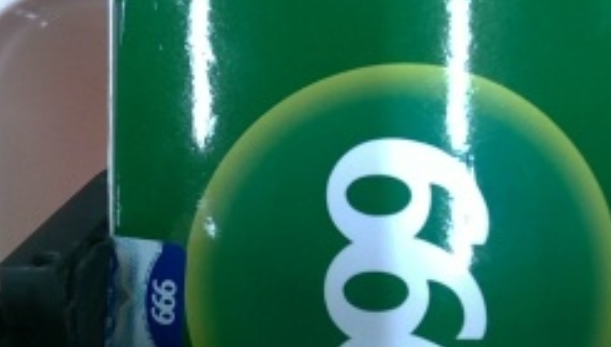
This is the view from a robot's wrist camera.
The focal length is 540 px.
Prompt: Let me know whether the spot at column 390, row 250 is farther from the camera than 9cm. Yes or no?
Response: no

